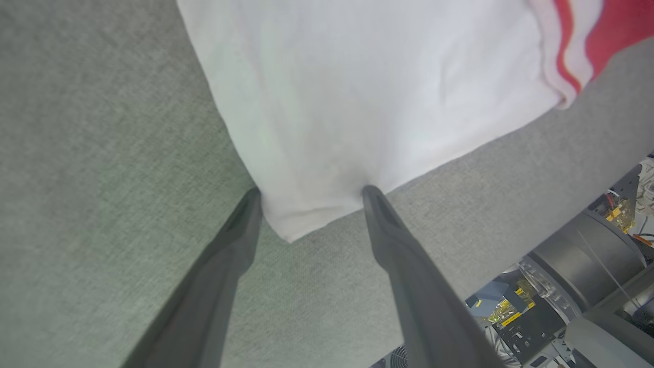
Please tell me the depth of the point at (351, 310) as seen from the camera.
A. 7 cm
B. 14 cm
B

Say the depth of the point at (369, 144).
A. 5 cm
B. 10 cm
B

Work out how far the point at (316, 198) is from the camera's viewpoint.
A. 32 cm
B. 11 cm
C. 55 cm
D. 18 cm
B

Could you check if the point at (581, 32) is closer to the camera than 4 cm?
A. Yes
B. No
B

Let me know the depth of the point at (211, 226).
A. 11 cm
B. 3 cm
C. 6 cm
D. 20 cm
A

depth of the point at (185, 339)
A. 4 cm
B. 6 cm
B

